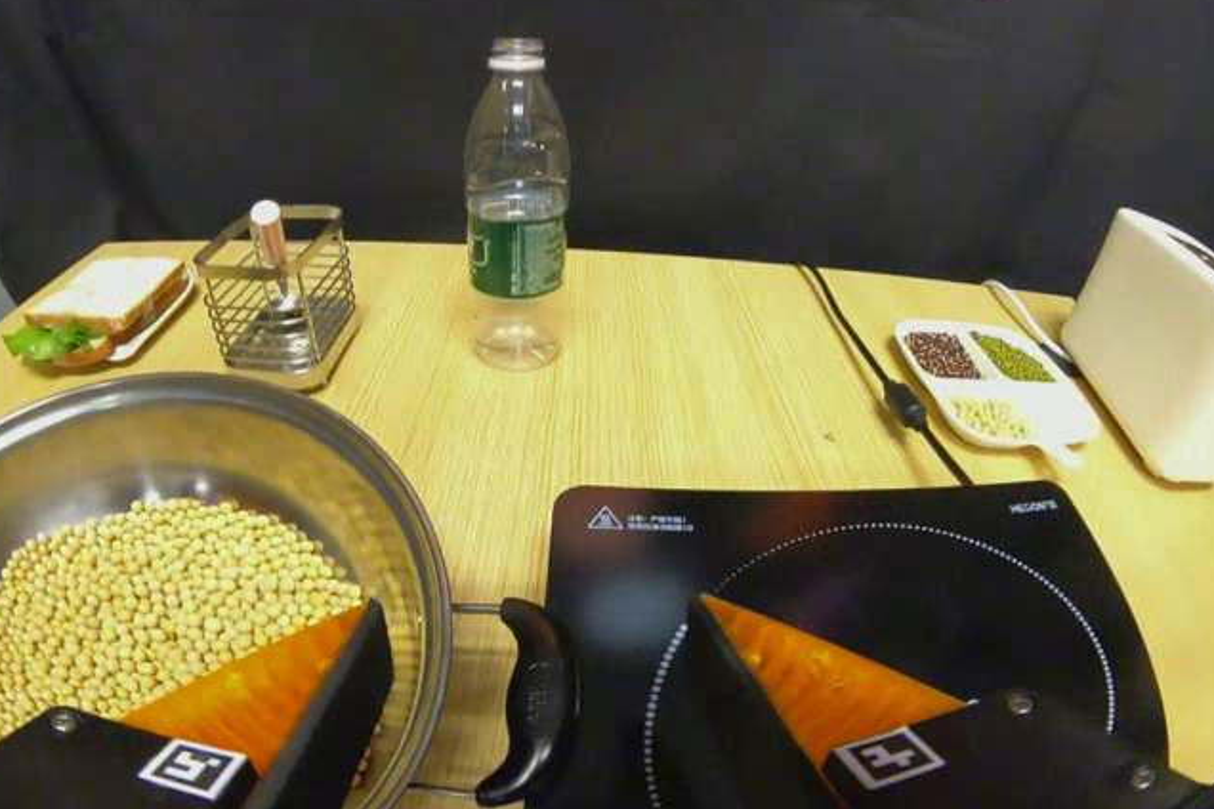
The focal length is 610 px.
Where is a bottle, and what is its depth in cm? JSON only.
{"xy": [518, 163], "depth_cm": 32.4}
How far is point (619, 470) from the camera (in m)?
0.323
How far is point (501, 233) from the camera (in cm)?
34.6
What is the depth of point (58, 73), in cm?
45.1
